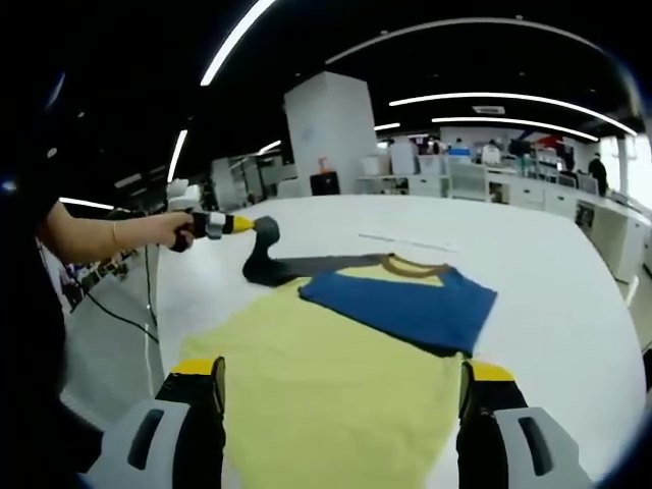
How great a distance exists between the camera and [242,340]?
285 mm

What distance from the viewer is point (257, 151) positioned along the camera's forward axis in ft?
16.700

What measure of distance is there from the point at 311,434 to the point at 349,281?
0.875ft

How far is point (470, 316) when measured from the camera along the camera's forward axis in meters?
0.245

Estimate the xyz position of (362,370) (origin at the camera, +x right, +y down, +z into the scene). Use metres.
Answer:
(0.026, 0.119, 0.217)

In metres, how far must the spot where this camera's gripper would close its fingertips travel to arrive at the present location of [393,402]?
0.101

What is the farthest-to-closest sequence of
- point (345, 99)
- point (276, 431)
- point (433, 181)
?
point (345, 99) → point (433, 181) → point (276, 431)

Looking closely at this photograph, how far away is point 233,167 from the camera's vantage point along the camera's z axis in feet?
16.278

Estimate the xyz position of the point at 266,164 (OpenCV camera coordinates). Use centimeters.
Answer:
(-197.9, -269.7, 526.5)

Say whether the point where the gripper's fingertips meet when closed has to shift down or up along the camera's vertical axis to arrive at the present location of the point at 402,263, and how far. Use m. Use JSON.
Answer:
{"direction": "up", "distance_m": 0.054}

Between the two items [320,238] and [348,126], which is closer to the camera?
[320,238]

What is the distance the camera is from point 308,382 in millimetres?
212

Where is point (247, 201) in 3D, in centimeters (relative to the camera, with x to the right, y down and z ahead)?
(-250.3, -168.6, 537.8)

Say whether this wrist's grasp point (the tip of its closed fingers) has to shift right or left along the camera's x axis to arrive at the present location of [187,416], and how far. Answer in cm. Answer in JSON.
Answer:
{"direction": "left", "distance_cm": 6.9}

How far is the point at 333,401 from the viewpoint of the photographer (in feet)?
0.608

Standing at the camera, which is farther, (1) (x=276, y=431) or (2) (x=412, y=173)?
(2) (x=412, y=173)

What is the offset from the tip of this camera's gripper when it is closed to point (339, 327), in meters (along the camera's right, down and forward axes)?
(-0.010, 0.034, 0.161)

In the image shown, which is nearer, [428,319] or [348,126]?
[428,319]

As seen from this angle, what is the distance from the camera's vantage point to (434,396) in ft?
0.545

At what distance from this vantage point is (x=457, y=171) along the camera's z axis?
6.180 ft

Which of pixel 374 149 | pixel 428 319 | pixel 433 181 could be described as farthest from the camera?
pixel 374 149

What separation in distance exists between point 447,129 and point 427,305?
7.356m

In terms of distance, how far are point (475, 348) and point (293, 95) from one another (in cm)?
389.5

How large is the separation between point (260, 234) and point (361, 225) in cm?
36.9

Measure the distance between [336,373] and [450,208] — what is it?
0.774m

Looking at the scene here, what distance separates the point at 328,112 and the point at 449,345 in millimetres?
3235

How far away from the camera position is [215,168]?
4.630 m
